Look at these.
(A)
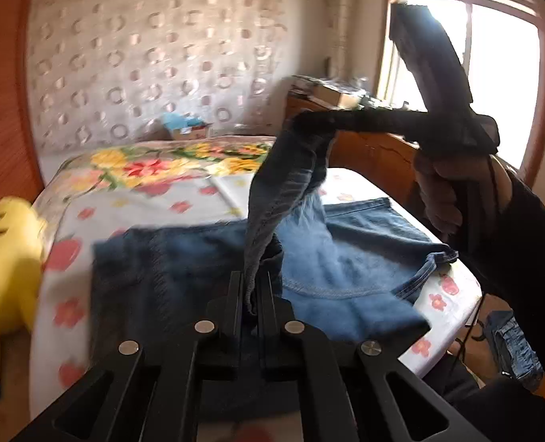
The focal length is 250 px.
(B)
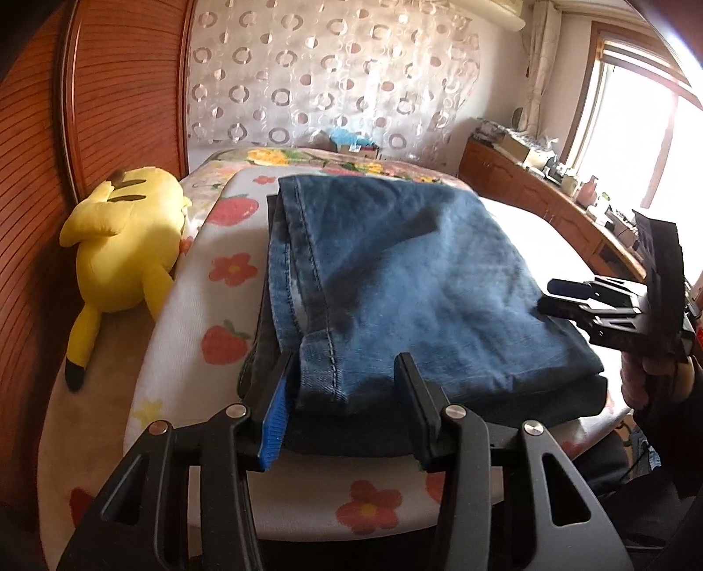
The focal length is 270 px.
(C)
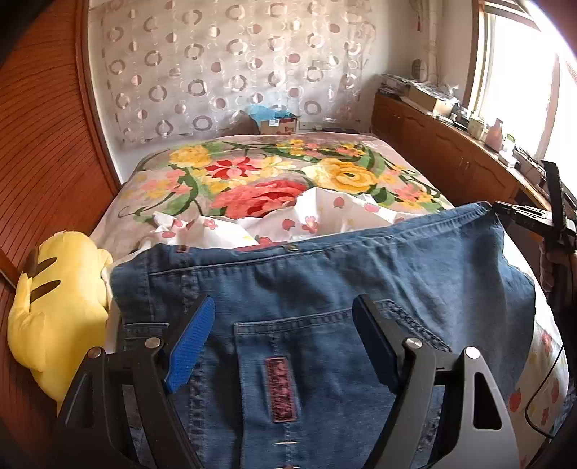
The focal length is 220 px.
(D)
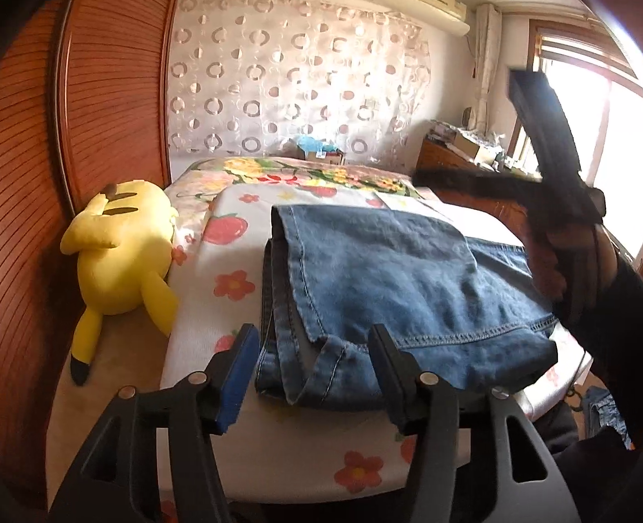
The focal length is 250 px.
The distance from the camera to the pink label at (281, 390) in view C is 12.7 cm.
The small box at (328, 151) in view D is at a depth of 190.1 cm.
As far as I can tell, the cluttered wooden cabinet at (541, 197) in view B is 128.7 cm from the camera.
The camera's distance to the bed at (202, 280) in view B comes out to 20.5 cm.
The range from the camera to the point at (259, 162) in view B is 108.1 cm.
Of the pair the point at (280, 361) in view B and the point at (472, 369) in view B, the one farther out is the point at (472, 369) in view B.
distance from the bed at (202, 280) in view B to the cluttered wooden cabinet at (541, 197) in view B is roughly 182.7 cm
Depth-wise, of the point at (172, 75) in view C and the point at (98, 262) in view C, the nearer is the point at (98, 262) in view C.
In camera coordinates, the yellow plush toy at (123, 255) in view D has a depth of 34.9 cm.
